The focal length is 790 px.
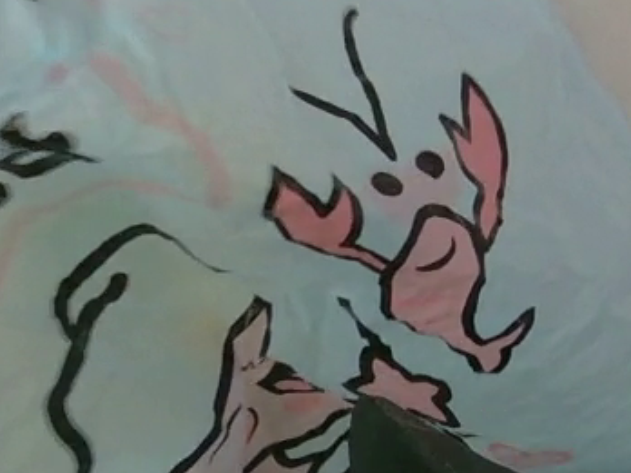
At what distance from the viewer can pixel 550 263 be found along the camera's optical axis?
10.70 inches

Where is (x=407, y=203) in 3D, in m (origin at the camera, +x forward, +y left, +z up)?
(0.258, -0.027, 0.010)

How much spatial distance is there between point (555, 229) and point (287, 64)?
102mm

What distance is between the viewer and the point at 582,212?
27.7 centimetres

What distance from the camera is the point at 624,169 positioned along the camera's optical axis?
28.7 cm

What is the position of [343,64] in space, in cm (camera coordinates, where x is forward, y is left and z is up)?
(26.1, -0.8, 5.4)

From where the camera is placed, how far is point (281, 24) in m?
0.258

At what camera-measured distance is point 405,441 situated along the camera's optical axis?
11.5cm

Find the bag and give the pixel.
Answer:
(189,198)

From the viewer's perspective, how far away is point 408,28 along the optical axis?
26.9cm

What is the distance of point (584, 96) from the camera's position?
286 mm

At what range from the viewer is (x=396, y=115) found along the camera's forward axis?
262 mm
